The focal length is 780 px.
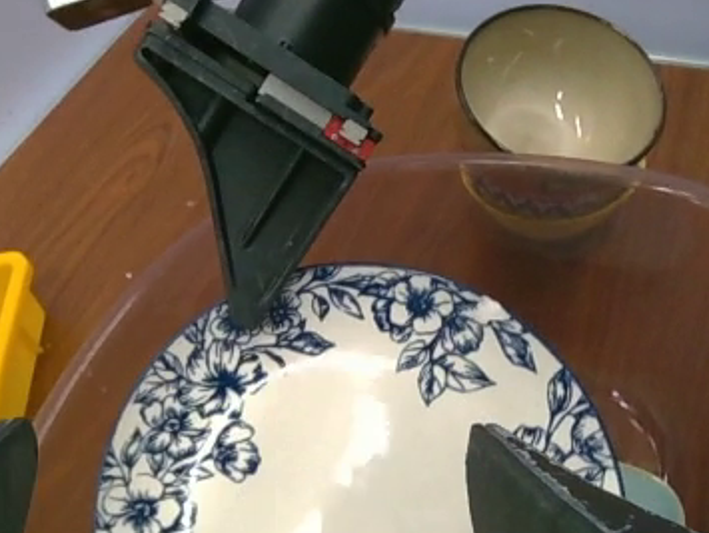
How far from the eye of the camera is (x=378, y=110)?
0.71m

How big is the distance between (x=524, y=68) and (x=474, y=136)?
9.0 centimetres

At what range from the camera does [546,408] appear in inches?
11.72

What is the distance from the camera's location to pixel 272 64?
29.2 cm

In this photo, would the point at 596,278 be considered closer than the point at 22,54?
Yes

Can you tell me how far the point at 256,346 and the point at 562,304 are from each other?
0.939 feet

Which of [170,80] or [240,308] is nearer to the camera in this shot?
[170,80]

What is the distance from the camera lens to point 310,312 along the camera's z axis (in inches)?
12.91

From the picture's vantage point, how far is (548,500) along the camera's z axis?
4.10 inches

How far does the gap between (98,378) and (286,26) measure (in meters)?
0.20

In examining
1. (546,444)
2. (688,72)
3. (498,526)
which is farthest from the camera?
(688,72)

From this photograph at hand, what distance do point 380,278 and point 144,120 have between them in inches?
19.91

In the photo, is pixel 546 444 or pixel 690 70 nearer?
pixel 546 444

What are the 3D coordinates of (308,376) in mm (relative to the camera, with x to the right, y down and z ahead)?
(-19, 46, 321)

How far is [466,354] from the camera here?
31.1 centimetres

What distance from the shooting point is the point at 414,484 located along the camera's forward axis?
0.971ft

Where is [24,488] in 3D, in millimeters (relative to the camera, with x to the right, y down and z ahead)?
(-60, 41, 136)

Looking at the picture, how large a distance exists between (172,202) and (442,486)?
1.481ft

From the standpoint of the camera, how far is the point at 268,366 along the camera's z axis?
324mm

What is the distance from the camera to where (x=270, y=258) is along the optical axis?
12.63 inches

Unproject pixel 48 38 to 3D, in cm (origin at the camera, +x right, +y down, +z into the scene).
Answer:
(-32.7, -24.3, 82.0)

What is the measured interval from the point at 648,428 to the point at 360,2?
1.039 ft

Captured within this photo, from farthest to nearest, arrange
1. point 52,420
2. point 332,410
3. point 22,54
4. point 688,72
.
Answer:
1. point 22,54
2. point 688,72
3. point 52,420
4. point 332,410
